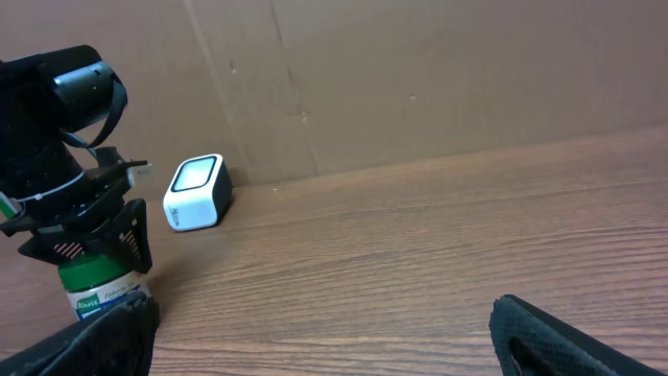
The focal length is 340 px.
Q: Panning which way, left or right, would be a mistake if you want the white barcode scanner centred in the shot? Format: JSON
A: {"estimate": "right"}
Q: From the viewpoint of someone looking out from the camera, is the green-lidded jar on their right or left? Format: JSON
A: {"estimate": "left"}
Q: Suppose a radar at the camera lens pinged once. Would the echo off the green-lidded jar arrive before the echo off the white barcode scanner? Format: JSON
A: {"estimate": "yes"}
